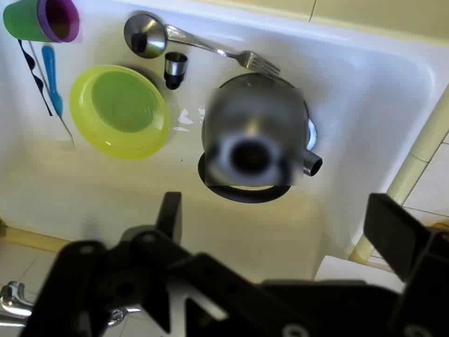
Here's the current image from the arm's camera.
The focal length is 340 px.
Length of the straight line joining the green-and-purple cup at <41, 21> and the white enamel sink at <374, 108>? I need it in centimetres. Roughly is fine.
approx 53 centimetres
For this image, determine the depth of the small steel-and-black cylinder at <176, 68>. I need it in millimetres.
Estimated at 566 millimetres.
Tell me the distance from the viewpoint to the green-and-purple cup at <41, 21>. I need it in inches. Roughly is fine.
21 inches.
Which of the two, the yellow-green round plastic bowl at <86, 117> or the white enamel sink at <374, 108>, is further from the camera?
Probably the yellow-green round plastic bowl.
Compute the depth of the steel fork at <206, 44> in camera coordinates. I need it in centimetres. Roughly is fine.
Around 55 centimetres.
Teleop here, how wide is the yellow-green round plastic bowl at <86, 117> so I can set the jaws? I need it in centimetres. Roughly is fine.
About 19 centimetres across.
